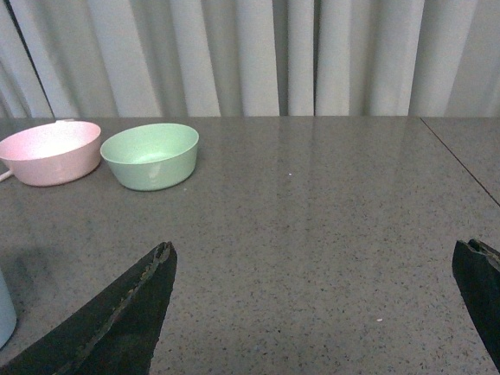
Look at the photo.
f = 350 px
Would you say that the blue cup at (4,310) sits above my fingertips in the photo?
no
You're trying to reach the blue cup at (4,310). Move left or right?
left
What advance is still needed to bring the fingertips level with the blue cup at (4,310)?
89 mm
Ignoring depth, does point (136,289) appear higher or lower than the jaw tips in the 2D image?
lower
